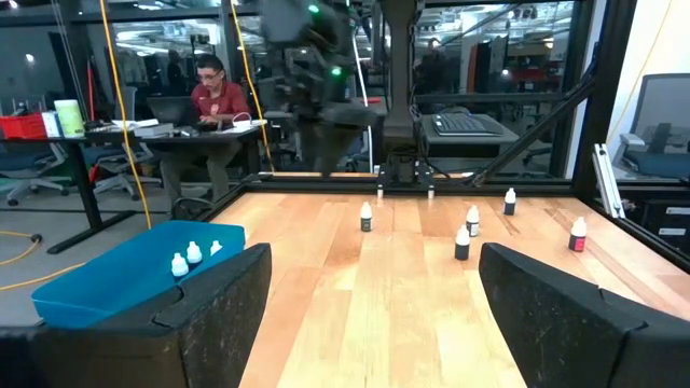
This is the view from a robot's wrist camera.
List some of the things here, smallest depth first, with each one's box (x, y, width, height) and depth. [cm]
small white bottle: [171, 252, 18, 29], 40.9 cm
small white bottle: [187, 241, 16, 28], 42.9 cm
blue plastic bin: [32, 221, 213, 108], 44.7 cm
small white bottle: [455, 225, 15, 36], 49.2 cm
small white bottle: [568, 217, 18, 35], 49.7 cm
small white bottle: [466, 205, 14, 32], 55.2 cm
small white bottle: [360, 202, 13, 30], 59.8 cm
small white bottle: [503, 188, 13, 28], 64.7 cm
black keyboard: [432, 113, 67, 23], 125.9 cm
office chair: [613, 73, 77, 106], 162.8 cm
green white container: [55, 100, 29, 38], 189.0 cm
red plastic bin: [0, 113, 47, 26], 190.7 cm
black desk: [0, 128, 260, 126], 207.8 cm
black laptop: [148, 96, 51, 31], 213.4 cm
office chair: [0, 143, 71, 63], 303.8 cm
office chair: [84, 86, 78, 114], 316.0 cm

